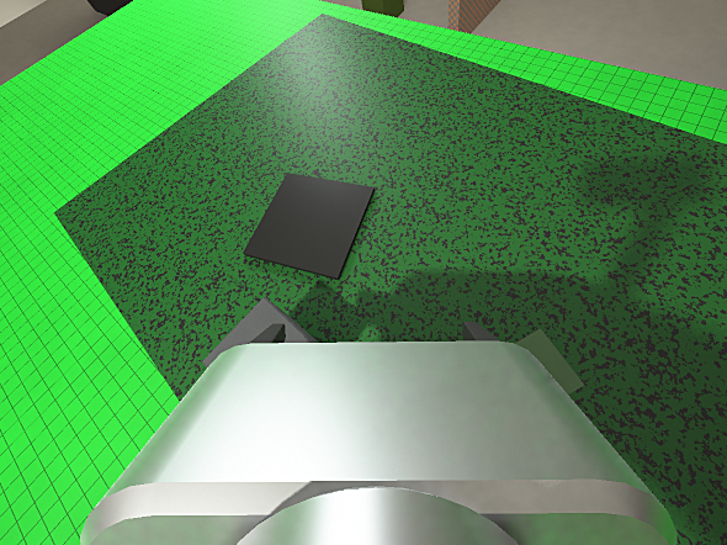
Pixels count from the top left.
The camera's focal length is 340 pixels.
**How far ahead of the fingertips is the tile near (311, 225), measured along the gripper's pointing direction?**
4.5 in along the approach axis.

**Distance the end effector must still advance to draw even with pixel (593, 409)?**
About 0.3 in along the axis.

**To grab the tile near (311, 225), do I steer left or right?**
Pretty sure it's left.

